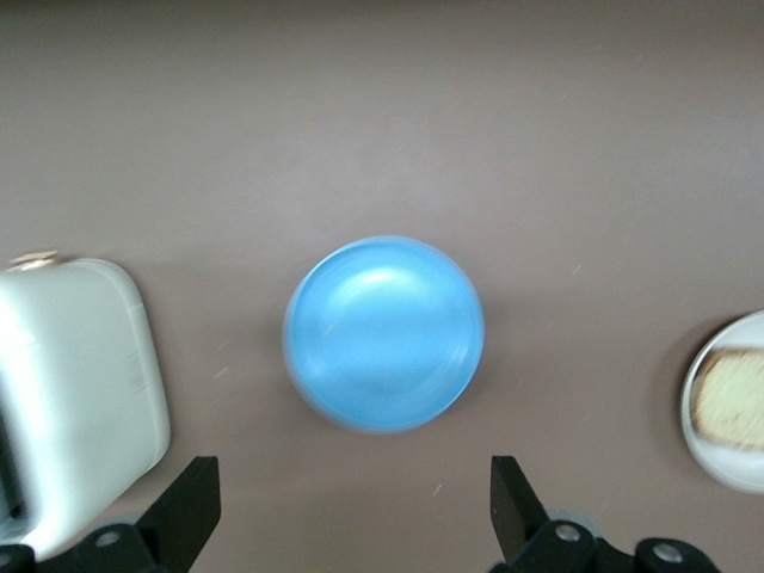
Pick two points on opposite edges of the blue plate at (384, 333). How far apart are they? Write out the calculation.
Physical size ≈ 20.4 cm
Edges: (383, 236), (383, 432)
Apparent size = 432 − 236 = 196 px
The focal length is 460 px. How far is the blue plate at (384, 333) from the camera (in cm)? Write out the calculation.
Depth = focal length × physical size ÷ apparent size = 460 × 20.4 ÷ 196 = 47.9 cm
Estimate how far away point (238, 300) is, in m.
0.488
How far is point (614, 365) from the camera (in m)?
0.501
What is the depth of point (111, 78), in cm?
46.0
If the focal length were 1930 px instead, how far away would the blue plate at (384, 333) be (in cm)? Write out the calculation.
Depth = focal length × physical size ÷ apparent size = 1930 × 20.4 ÷ 196 = 200.9 cm
